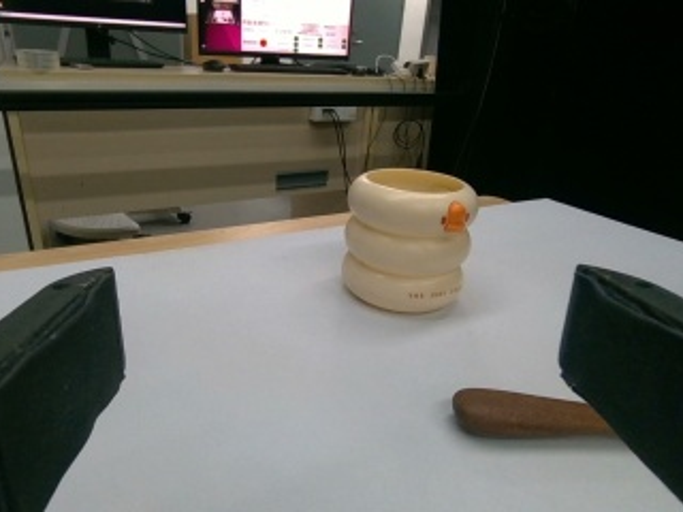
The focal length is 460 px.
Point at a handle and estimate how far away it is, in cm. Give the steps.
Location: (496, 412)
Opposite edges: (533, 395), (533, 436)
Apparent size = 436 − 395 = 41 px
Actual size ≈ 2.1 cm
Depth = focal length × actual size ÷ apparent size = 460 × 2.1 ÷ 41 = 23.6 cm
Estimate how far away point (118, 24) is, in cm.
155.2
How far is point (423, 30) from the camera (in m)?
2.27
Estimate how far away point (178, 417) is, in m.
0.25
